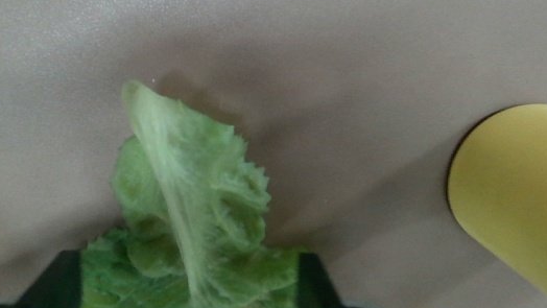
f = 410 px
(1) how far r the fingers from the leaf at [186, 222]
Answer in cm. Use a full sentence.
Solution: Distance from the claw tips to the leaf at [186, 222] is estimated at 2.7 centimeters.
